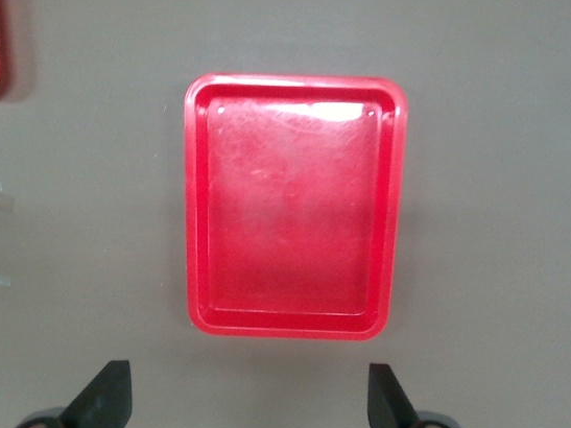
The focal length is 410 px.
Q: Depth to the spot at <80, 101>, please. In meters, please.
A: ~0.512 meters.
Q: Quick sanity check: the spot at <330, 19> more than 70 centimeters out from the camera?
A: No.
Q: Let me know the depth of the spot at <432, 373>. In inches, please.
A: ~22.5 inches.
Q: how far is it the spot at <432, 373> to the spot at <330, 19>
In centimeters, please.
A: ~49.4 centimeters.
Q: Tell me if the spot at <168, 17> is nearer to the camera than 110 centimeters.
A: Yes.
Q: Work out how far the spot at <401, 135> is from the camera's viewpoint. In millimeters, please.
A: ~487 millimeters.
